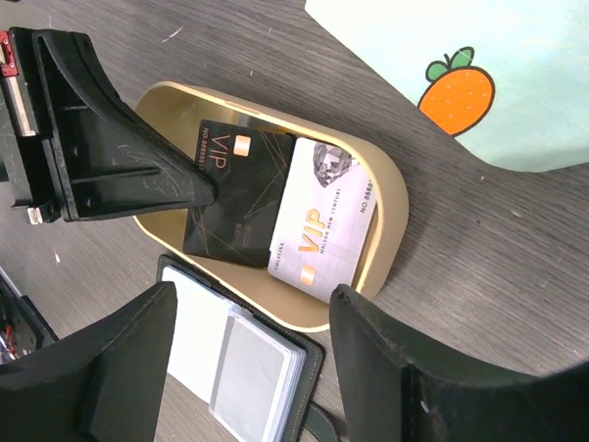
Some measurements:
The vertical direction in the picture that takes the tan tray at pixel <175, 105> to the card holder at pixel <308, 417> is down.
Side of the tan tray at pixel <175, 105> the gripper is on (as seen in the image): right
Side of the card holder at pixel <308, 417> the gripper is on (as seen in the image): left
